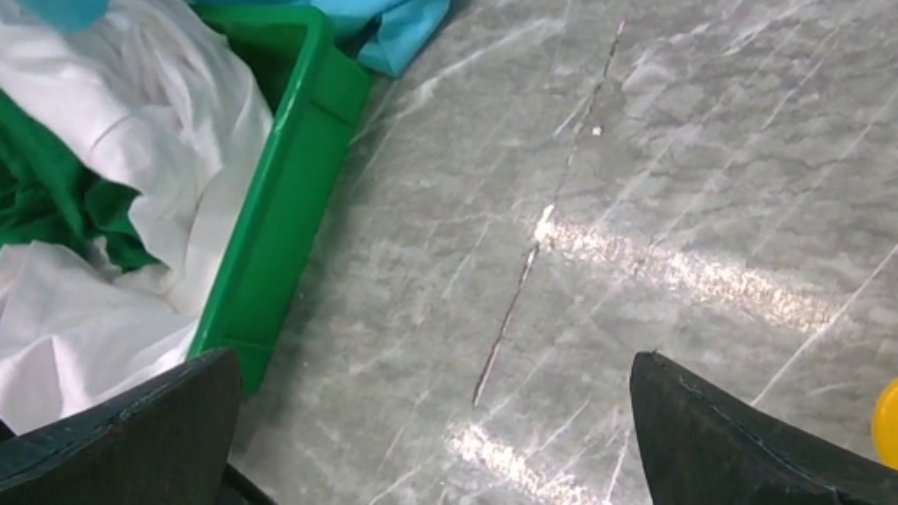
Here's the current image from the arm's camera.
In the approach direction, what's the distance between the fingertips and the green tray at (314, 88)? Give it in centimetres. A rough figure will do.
Around 26 centimetres
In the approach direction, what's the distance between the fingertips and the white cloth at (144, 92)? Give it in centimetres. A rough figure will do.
Around 28 centimetres
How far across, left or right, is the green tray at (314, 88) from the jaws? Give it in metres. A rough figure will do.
Left by 0.08 metres
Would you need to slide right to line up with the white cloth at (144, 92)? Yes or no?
No
